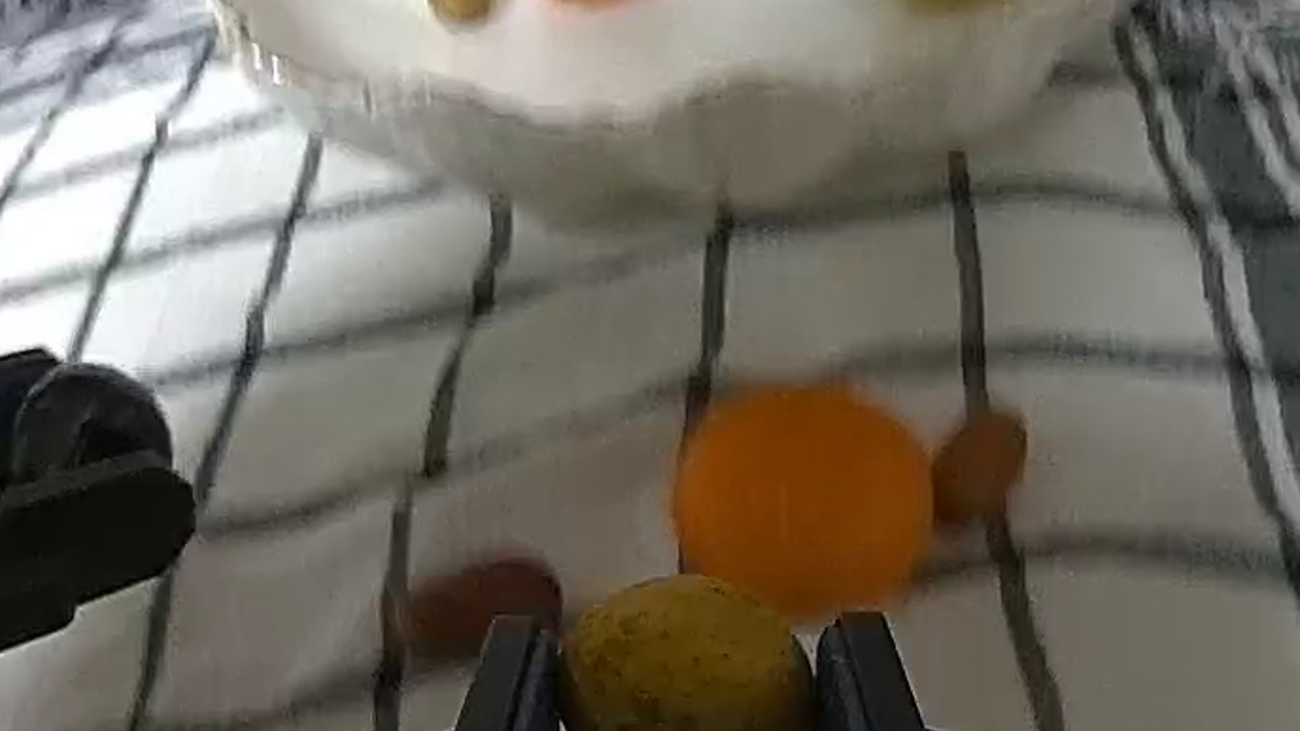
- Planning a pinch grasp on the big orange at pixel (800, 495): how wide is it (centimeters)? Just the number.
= 4.6
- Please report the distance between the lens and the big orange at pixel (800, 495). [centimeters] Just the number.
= 19.6
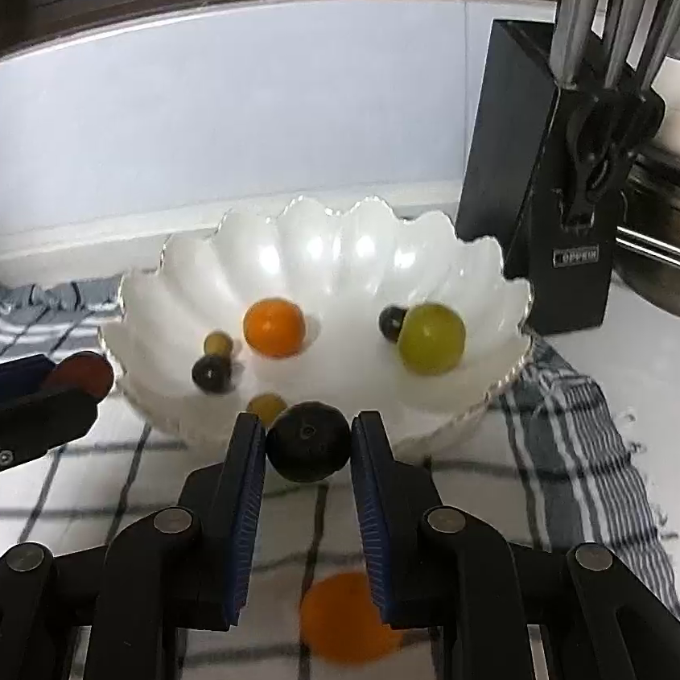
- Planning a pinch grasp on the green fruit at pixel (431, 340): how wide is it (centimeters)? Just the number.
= 4.3
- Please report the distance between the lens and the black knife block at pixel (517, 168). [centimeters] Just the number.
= 32.1
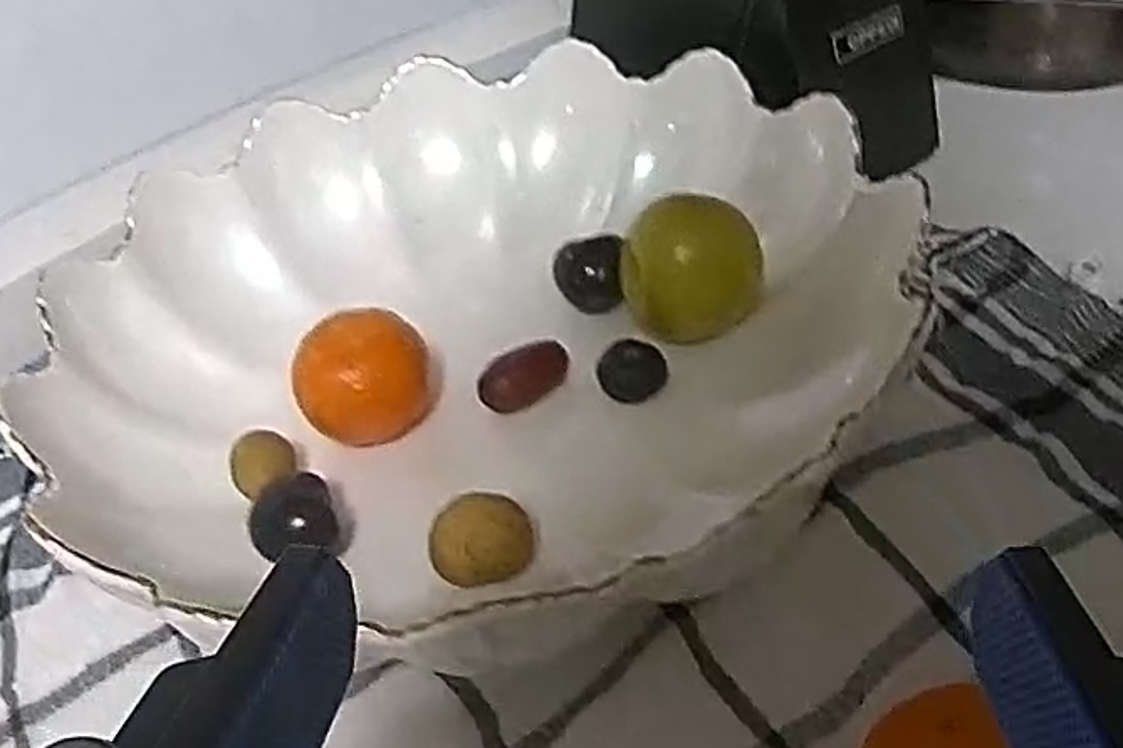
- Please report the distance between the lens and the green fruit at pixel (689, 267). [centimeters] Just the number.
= 32.4
